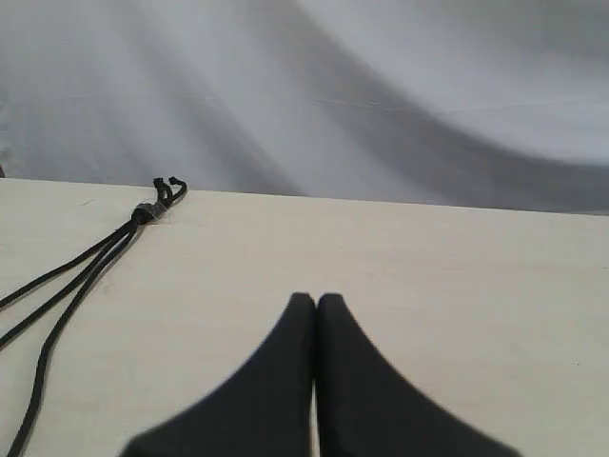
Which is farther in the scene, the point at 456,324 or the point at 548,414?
the point at 456,324

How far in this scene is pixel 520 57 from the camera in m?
0.830

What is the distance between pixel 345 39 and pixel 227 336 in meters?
0.614

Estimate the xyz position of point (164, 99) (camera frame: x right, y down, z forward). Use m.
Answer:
(-0.276, -0.217, 0.927)

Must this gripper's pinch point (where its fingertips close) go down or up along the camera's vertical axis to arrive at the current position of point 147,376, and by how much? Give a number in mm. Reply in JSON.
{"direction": "down", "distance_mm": 102}

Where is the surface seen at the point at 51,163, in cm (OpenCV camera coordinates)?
(-53.4, -9.8, 100.2)

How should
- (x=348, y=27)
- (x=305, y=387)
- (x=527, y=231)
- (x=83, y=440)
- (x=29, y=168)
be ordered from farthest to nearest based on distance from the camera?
1. (x=29, y=168)
2. (x=348, y=27)
3. (x=527, y=231)
4. (x=83, y=440)
5. (x=305, y=387)

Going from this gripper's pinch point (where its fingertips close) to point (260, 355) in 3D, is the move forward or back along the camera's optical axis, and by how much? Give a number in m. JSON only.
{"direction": "back", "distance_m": 0.035}

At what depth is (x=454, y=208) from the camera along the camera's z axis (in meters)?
0.684

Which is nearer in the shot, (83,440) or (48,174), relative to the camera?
(83,440)

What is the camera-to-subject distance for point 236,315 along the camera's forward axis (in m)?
0.456

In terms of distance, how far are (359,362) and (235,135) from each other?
2.974 feet

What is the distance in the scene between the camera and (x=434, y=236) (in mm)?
606

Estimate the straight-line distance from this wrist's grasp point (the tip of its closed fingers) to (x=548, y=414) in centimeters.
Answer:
32.0

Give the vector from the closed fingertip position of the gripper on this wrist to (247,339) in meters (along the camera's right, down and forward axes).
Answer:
(-0.053, 0.084, 0.306)

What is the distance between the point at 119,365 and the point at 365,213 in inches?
15.08

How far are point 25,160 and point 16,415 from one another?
79.8 centimetres

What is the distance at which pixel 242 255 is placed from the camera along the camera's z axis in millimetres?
560

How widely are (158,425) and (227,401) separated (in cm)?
31.9

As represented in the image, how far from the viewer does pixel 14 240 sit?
0.591 meters

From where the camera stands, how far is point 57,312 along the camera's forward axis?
46.0 centimetres

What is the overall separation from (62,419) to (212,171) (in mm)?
691

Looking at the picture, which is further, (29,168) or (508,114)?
(29,168)

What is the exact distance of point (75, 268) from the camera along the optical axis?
532 mm

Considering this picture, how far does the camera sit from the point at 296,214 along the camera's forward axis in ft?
2.171

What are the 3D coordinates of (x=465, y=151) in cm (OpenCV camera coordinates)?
(31.6, -11.3, 92.1)

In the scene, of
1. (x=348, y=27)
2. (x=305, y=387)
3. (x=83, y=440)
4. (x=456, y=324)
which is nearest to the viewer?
(x=305, y=387)
